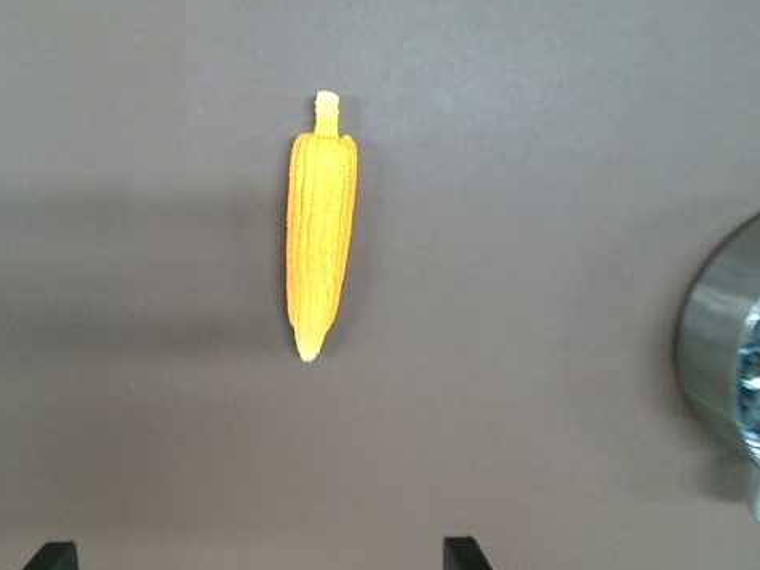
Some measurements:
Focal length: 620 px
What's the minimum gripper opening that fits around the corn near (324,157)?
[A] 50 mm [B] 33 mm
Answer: [A] 50 mm
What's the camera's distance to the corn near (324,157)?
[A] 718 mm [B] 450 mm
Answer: [B] 450 mm
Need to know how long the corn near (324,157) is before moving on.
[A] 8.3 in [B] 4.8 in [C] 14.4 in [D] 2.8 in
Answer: [A] 8.3 in
